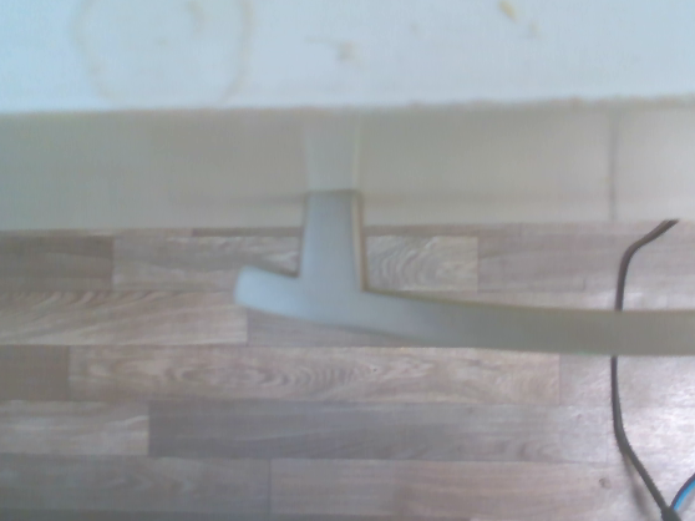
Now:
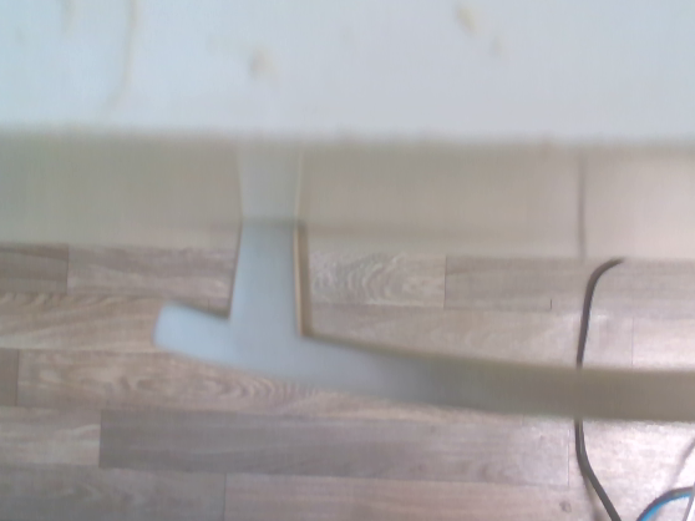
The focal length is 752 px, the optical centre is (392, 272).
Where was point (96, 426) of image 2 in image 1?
[145, 417]
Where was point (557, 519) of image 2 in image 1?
[597, 495]
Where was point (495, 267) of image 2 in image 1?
[526, 249]
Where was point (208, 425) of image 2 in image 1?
[252, 413]
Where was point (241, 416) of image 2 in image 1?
[283, 403]
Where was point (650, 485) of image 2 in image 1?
[689, 459]
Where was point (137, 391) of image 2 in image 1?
[183, 382]
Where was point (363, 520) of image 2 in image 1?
[405, 501]
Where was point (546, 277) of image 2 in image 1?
[578, 257]
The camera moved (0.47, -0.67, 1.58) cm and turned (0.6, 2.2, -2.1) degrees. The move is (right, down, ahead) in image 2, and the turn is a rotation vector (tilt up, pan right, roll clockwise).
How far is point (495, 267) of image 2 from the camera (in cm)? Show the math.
Match in image 1: (526, 249)
Lens distortion: small
With the camera's turn undone = (526, 249) rotated by (-0.6, -2.2, 2.1) degrees = (497, 261)
Disparity in y = 261 - 267 = -6 px, too small to triangulate
Depth by eye ~ 88.0 cm
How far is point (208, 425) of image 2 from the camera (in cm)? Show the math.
Match in image 1: (252, 413)
Lens distortion: small
With the camera's turn undone = (252, 413) rotated by (-0.6, -2.2, 2.1) degrees = (216, 417)
Disparity in x = 216 - 208 = 8 px, too small to triangulate
Depth by eye ~ 88.5 cm
